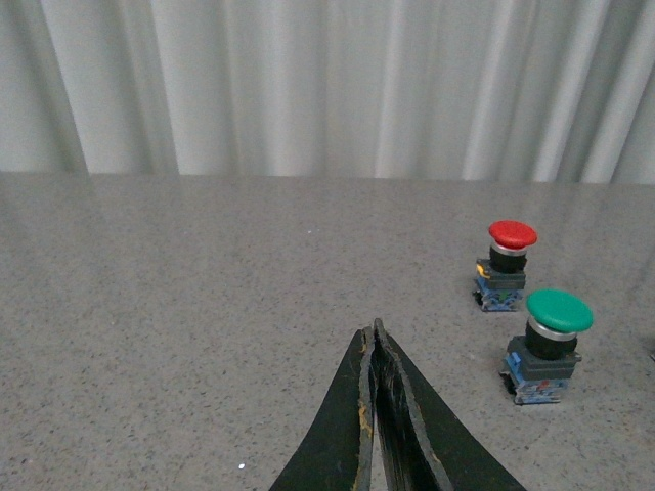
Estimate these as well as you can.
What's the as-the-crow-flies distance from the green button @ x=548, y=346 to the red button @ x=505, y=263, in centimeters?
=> 10.3 centimeters
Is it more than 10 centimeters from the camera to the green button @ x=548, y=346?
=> Yes
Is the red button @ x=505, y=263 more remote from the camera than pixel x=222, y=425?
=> Yes
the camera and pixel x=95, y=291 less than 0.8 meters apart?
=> Yes
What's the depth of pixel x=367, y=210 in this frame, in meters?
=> 0.550 meters
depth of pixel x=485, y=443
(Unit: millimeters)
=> 254 millimeters
